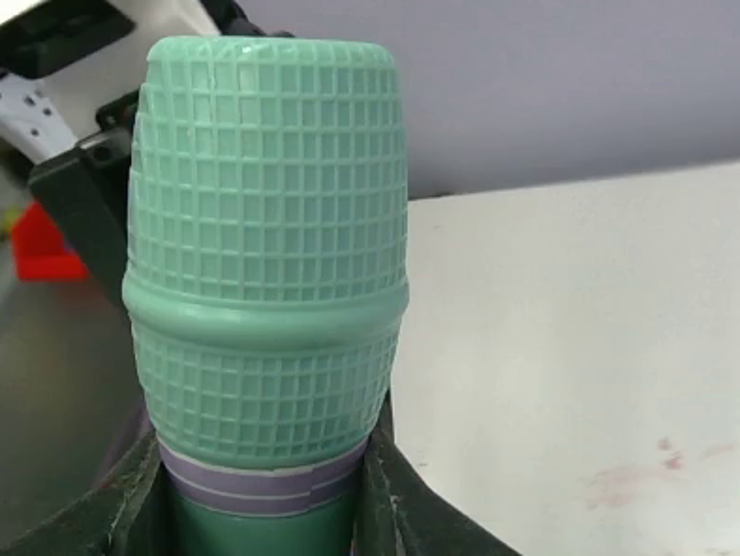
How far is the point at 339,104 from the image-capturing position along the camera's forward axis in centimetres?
9.7

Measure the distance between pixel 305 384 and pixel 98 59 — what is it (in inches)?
6.93

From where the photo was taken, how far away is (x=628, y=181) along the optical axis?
714 mm

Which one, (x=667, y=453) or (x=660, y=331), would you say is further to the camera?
(x=660, y=331)

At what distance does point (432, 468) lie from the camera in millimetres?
554

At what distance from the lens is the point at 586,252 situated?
66.6 centimetres

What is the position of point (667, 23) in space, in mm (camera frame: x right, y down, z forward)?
(251, -215, 669)

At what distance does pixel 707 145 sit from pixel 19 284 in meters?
0.838

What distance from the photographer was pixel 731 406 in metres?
0.514

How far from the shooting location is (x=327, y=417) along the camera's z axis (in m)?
0.107

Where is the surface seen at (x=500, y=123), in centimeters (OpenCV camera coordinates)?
(12.9, -15.4, 77.1)

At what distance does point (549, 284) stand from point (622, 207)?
107 mm

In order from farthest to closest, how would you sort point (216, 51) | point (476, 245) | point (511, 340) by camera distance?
1. point (476, 245)
2. point (511, 340)
3. point (216, 51)

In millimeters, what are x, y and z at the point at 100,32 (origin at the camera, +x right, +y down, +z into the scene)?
(-82, -74, 222)

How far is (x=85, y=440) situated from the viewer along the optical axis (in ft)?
2.297

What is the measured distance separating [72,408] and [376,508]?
28.43 inches

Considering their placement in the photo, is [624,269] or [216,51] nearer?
[216,51]

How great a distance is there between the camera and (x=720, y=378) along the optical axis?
53.3 centimetres

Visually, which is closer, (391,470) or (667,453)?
(391,470)

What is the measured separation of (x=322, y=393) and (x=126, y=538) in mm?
34

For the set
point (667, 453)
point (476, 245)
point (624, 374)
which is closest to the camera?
point (667, 453)

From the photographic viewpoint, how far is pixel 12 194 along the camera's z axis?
9.087 feet

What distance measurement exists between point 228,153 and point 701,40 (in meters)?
0.679
